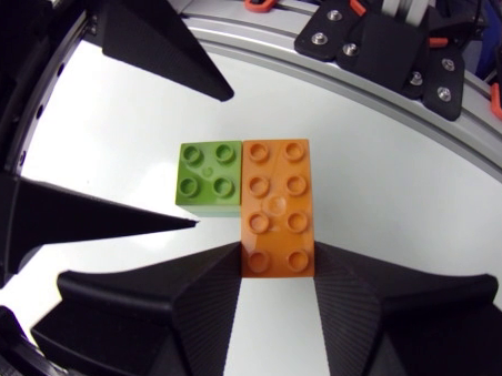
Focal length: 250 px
### Is the orange brick at (277,186) wider than what fits between fingers that open to 1 centimeter?
Options: No | Yes
Yes

### How must the green brick at (210,160) translate in the camera frame (left/right, up/down, forward/back) to arrive where the orange brick at (277,186) is?
Options: left by 3.2 centimeters, then down by 1.3 centimeters, then back by 0.5 centimeters | right by 3.2 centimeters, then down by 1.3 centimeters, then back by 0.5 centimeters
right by 3.2 centimeters, then down by 1.3 centimeters, then back by 0.5 centimeters

